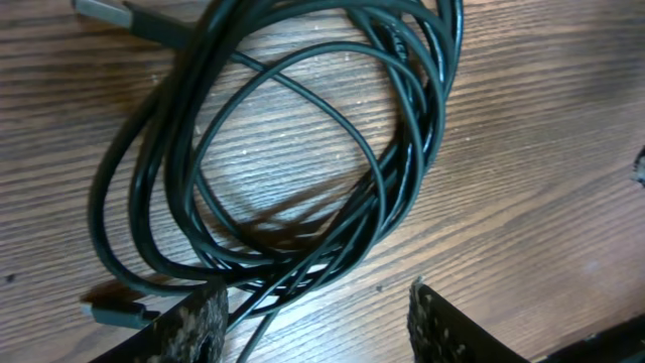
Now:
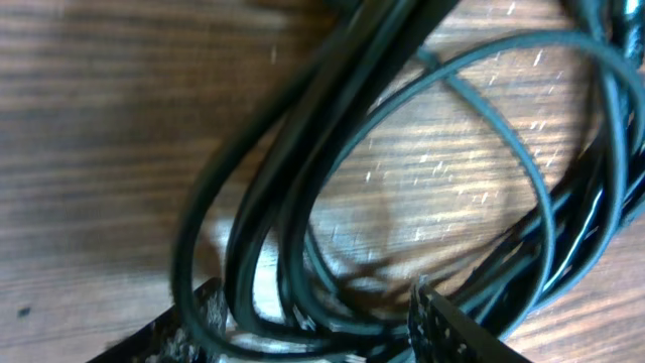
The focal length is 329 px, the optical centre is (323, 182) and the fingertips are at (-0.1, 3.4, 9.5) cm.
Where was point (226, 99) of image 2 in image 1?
[127, 111]
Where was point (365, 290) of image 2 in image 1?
[266, 231]
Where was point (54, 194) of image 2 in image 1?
[17, 189]
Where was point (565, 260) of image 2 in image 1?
[398, 197]
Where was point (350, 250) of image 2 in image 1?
[247, 205]
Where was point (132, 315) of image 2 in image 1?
[91, 271]
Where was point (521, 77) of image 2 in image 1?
[339, 70]
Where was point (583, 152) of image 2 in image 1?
[401, 117]
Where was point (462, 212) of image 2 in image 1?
[324, 168]
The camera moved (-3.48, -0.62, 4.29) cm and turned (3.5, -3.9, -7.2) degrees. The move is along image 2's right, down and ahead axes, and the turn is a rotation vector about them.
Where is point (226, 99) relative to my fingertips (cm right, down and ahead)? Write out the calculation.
Same point in image 1: (127, 111)
Lens distortion: small
Corrected for the turn = (127, 111) rotated by (-3.5, 3.9, 7.2) degrees = (167, 113)
Disparity in x = 167 - 226 = -59 px
Pixels from centre = 167 - 323 = -156 px
Depth = (focal length × move right - pixels from centre × move ahead) / disparity = (329 × (-3.48) - (-156) × 4.29) / (-59) = (-1144.92 - (-669.24)) / (-59) = -475.68 / (-59) = 8.1 cm
Right of the camera = (x - centre x) × depth / focal length = (226 - 323) × 8.1 / 329 = -2.4 cm
Down from the camera = (y - centre y) × depth / focal length = (99 - 182) × 8.1 / 329 = -2.0 cm
Offset = (right, down, depth) - fingertips = (-2.4, -2.0, 8.1) - (-0.1, 3.4, 9.5) = (-2.3, -5.4, -1.4) cm
Between the fingers? no
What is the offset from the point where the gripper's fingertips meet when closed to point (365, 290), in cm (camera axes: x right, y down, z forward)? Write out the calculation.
Same point in image 1: (266, 231)
Lens distortion: small
Corrected for the turn = (266, 231) rotated by (-3.5, 3.9, 7.2) degrees = (281, 245)
Disparity in x = 281 - 365 = -84 px
Pixels from centre = 281 - 323 = -42 px
Depth = (focal length × move right - pixels from centre × move ahead) / disparity = (329 × (-3.48) - (-42) × 4.29) / (-84) = (-1144.92 - (-180.18)) / (-84) = -964.74 / (-84) = 11.5 cm
Right of the camera = (x - centre x) × depth / focal length = (365 - 323) × 11.5 / 329 = 1.5 cm
Down from the camera = (y - centre y) × depth / focal length = (290 - 182) × 11.5 / 329 = 3.8 cm
Offset = (right, down, depth) - fingertips = (1.5, 3.8, 11.5) - (-0.1, 3.4, 9.5) = (1.6, 0.4, 2.0) cm
Between the fingers? no
